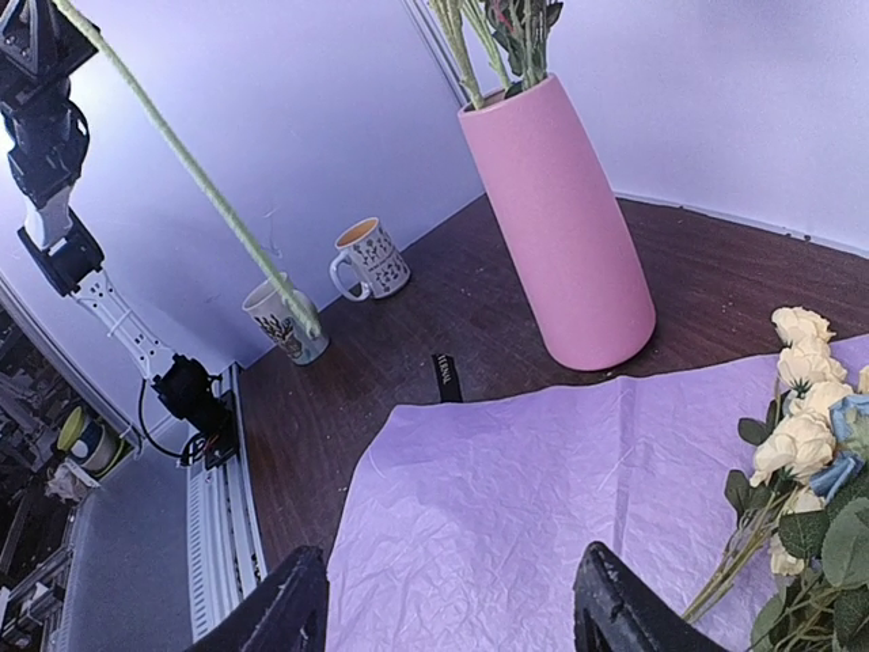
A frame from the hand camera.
| the vase at (562,224) or the pale yellow rose at (797,325) closer to end-of-arm tool | vase |
